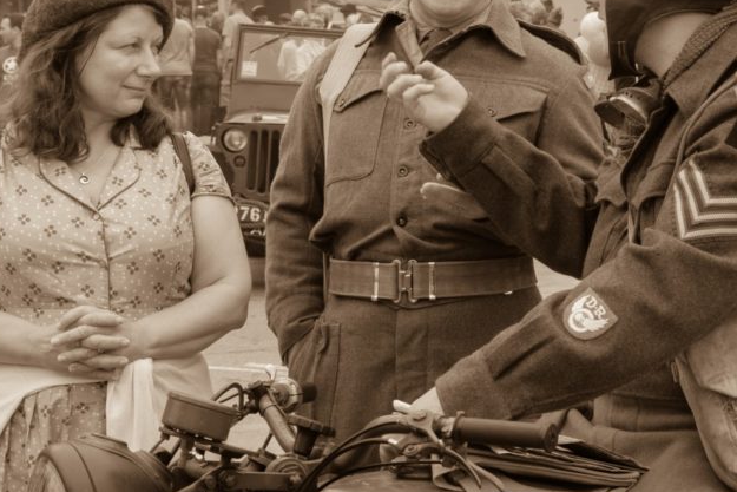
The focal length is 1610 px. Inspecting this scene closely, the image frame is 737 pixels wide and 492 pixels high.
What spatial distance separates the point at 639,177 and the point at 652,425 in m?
0.38

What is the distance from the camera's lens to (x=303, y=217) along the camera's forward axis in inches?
151

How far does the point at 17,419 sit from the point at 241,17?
1855 cm

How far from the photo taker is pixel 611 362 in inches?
89.5

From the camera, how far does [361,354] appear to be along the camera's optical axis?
3.59 m

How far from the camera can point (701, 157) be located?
2.28 m

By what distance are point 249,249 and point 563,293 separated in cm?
1090

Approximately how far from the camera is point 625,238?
259 centimetres

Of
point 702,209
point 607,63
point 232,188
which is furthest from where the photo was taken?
point 232,188

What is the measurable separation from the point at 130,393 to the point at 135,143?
1.95 feet

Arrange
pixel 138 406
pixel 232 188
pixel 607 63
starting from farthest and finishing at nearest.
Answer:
pixel 232 188
pixel 138 406
pixel 607 63

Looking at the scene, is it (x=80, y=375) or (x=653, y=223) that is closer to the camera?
(x=653, y=223)

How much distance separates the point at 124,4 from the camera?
350 cm

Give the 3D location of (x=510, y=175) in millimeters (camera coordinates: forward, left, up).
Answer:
(2943, -259, 129)

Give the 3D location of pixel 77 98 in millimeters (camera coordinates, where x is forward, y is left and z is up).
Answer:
(3559, 636, 323)

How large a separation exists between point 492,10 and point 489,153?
3.04 ft

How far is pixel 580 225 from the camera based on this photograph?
299cm

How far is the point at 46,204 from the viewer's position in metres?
3.53

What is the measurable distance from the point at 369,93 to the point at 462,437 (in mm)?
1631

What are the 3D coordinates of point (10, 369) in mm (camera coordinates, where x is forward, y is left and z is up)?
(3485, 760, -262)

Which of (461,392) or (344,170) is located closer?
(461,392)

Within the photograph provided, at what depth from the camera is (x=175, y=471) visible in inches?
85.6

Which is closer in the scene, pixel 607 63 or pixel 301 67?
pixel 607 63
